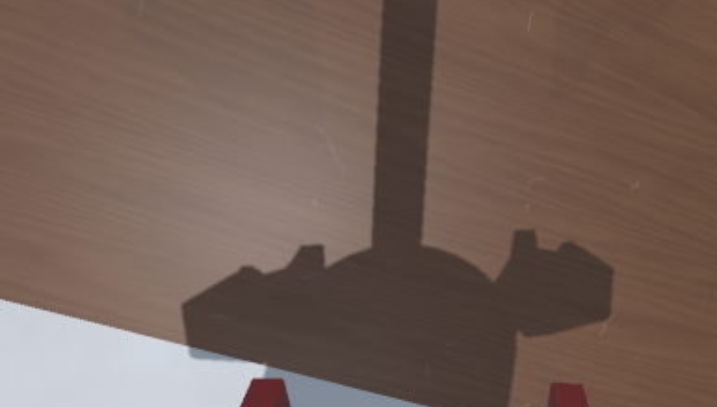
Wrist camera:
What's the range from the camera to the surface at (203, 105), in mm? 204 mm
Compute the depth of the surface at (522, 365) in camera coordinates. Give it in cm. 22.4 cm
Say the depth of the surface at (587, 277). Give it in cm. 21.9 cm
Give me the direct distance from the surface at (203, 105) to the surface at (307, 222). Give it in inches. 1.9 in
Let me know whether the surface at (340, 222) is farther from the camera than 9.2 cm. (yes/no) yes
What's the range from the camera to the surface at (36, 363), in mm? 218 mm
